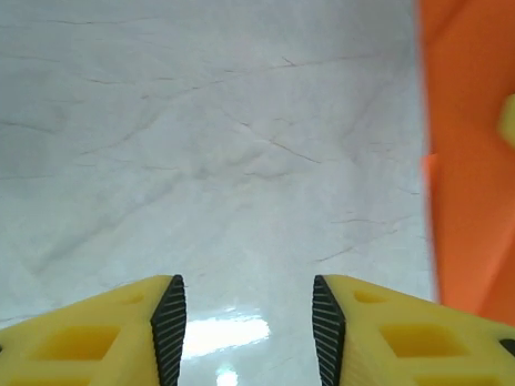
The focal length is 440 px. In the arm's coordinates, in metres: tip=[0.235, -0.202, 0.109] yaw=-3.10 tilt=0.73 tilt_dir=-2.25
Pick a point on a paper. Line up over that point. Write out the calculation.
Paper: at (495, 87)
Going straight down, the gripper lands at: (125, 236)
Offset right in the picture ≈ 0.106 m
Offset up in the picture ≈ 0.055 m
Picture right, in the arm's axes = (cos(yaw), sin(yaw)) = (cos(-3.10), sin(-3.10)) = (-0.999, -0.042)
Picture up, in the arm's axes = (-sin(yaw), cos(yaw)) = (0.042, -0.999)
Move = offset right × picture right + offset up × picture up = 0.106 × (-0.999, -0.042) + 0.055 × (0.042, -0.999) = (-0.104, -0.059) m
Goal = tip + move = (0.235, -0.202) + (-0.104, -0.059) = (0.131, -0.261) m
Length of the move = √((-0.104)² + (-0.059)²) = 0.120 m
Lined up already (within 0.02 m)? 0.120 ≥ 0.02, so no
